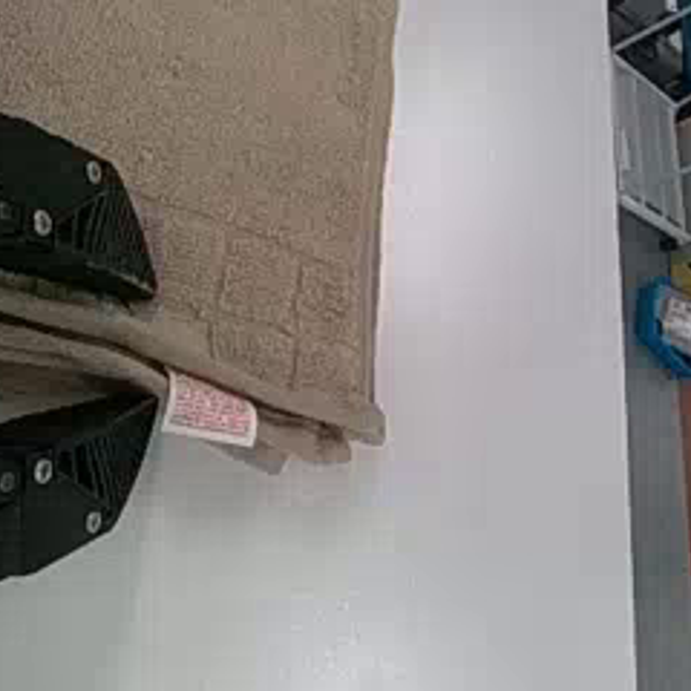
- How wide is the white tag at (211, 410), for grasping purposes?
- My estimate is 0.016 meters.
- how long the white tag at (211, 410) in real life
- That's around 0.030 meters.
